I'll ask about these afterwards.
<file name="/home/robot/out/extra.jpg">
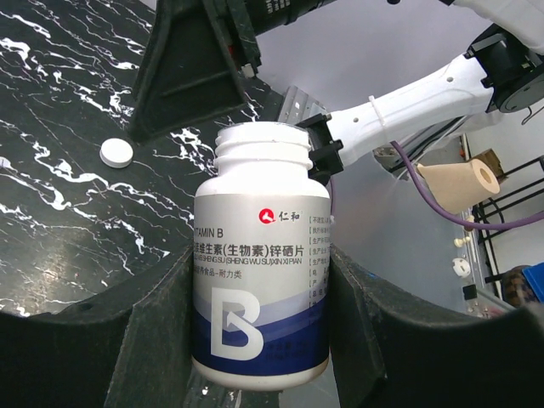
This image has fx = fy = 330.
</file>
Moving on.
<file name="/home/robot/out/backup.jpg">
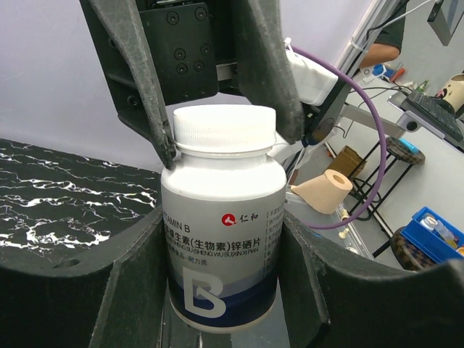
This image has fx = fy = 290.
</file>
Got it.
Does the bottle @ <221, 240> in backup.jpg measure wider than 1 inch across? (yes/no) Yes
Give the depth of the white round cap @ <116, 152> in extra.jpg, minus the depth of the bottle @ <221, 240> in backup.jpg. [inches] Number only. 13.3
